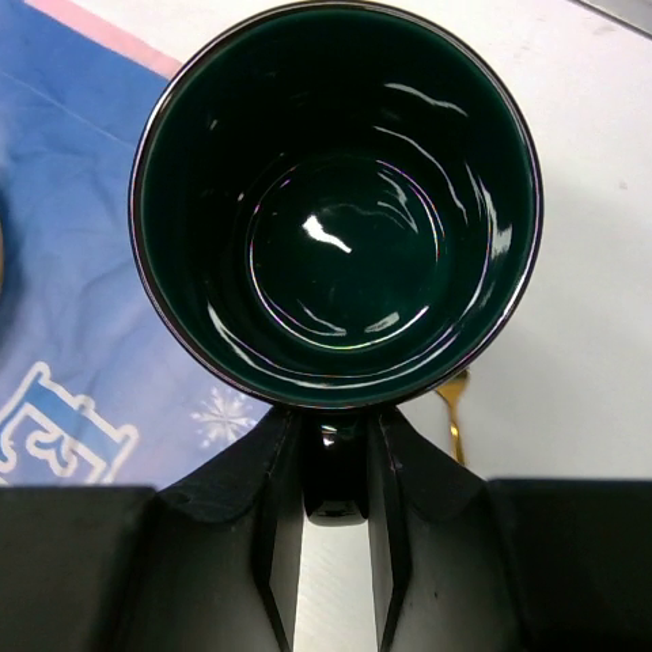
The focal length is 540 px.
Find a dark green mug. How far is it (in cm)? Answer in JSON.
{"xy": [337, 184], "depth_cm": 16.3}
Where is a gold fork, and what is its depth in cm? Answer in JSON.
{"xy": [453, 397], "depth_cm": 29.0}
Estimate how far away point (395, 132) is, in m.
0.15
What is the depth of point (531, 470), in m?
0.28
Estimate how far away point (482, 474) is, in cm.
28.3
